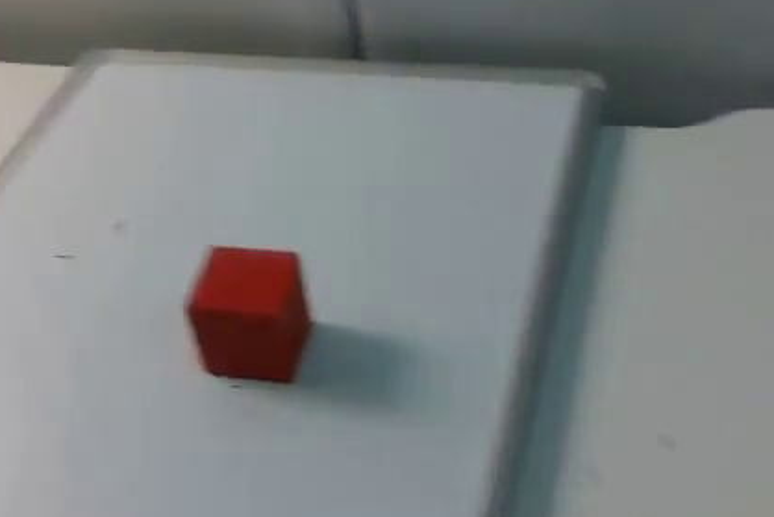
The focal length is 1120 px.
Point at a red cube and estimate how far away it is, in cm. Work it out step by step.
Location: (247, 308)
Edges: (244, 377), (254, 251)
Size in pixels = √((254 - 244)² + (377 - 251)²) = 126 px
Real size ≈ 6.7 cm
Depth = focal length · real size / size in pixels = 1120 · 6.7 / 126 = 59.6 cm
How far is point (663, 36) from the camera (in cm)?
75.0
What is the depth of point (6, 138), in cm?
82.6
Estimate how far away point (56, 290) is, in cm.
68.4
